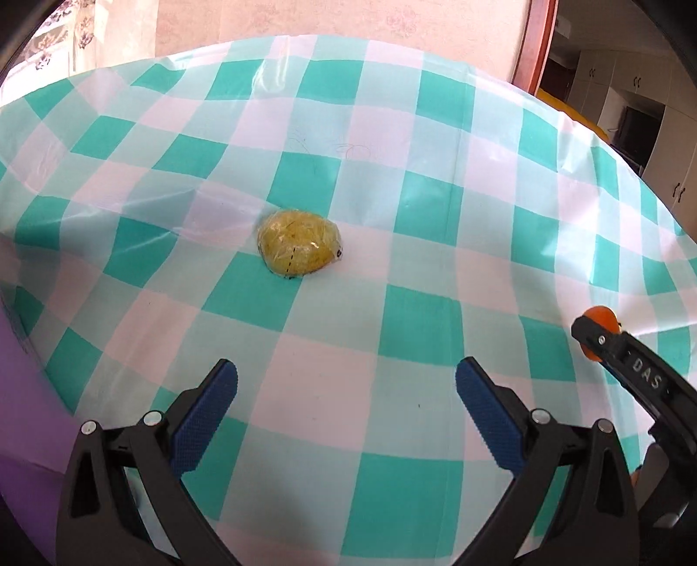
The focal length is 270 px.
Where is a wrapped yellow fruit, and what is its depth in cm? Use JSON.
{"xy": [300, 248], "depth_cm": 17.2}
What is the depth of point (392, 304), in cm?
17.6
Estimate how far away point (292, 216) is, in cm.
18.0
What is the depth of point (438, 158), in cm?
21.0
